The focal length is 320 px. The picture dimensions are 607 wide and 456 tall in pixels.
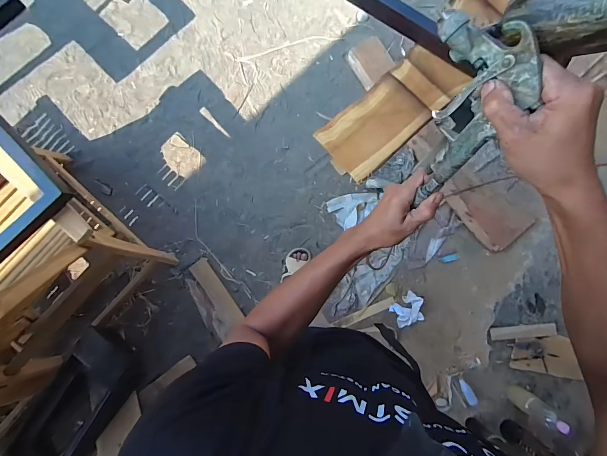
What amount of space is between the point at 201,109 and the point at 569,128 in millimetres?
1460

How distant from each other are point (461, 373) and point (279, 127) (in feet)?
4.326

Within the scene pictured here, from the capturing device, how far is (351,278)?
1439mm

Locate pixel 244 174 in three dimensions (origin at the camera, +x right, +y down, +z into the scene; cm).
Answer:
(-26.9, -24.2, 145.8)

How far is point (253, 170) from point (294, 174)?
19.0 cm

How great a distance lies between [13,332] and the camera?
3.759 ft

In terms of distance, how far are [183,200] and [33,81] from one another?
837mm

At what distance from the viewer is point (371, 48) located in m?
1.497

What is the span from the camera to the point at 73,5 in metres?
1.422

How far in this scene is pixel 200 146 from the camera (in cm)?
146.5

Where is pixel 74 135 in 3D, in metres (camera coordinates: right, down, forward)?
(-1.024, -0.413, 1.429)

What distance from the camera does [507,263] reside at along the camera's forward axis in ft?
4.497

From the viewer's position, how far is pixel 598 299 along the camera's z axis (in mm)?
321

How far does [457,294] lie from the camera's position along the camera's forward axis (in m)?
1.420

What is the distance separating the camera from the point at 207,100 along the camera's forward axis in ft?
4.833

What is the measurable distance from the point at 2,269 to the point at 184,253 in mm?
592

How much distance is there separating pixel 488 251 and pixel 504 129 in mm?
1298

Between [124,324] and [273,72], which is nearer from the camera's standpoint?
[124,324]

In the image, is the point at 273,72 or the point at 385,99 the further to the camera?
the point at 273,72

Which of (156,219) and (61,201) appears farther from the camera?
(156,219)

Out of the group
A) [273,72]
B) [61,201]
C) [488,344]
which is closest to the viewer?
[61,201]

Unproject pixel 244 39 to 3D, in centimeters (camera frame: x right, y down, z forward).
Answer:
(-27.2, -86.7, 147.3)

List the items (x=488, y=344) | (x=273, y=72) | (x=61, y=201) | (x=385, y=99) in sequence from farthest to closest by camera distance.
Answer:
(x=273, y=72), (x=488, y=344), (x=61, y=201), (x=385, y=99)
